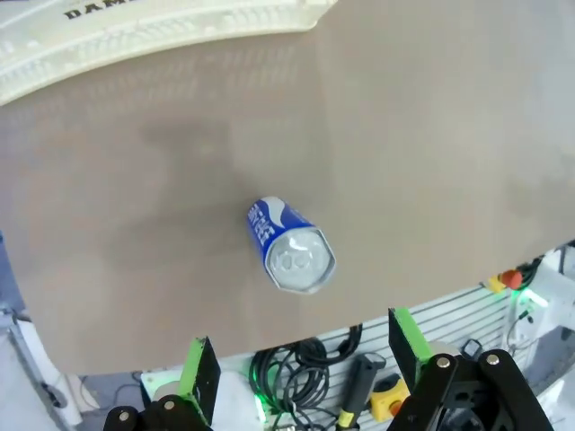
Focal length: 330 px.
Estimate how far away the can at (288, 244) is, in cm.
23.2
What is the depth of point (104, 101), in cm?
28.5
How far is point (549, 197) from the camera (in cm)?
48.0
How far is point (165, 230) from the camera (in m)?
0.330
